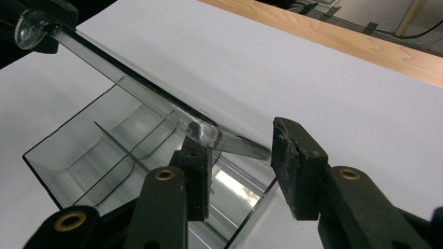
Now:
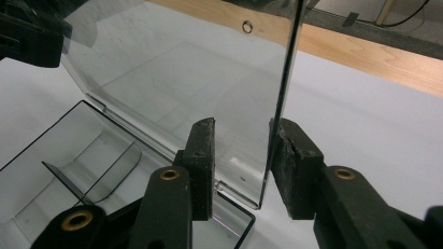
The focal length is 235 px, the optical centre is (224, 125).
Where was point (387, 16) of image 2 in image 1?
[407, 28]
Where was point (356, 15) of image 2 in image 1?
[375, 25]
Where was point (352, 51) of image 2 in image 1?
[371, 49]
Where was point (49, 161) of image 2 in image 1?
[100, 122]
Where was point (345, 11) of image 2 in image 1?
[364, 21]
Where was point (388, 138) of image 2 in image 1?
[401, 123]
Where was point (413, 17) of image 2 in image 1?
[433, 30]
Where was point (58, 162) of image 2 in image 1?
[105, 125]
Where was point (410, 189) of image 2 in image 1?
[418, 166]
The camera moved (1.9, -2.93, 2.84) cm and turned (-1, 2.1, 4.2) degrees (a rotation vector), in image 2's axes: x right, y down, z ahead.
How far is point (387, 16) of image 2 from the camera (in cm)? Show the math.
In image 1: (407, 28)
Lens distortion: small
Without the rotation = (407, 28) rotated by (1, -2.1, -4.2) degrees = (387, 13)
Disparity in y = 13 − 16 = -3 px, too small to triangulate
Depth ≈ 126.9 cm
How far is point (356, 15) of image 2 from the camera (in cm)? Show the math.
In image 1: (375, 25)
Lens distortion: small
Without the rotation = (375, 25) rotated by (1, -2.1, -4.2) degrees = (357, 12)
Disparity in y = 12 − 15 = -3 px, too small to triangulate
Depth ≈ 132.9 cm
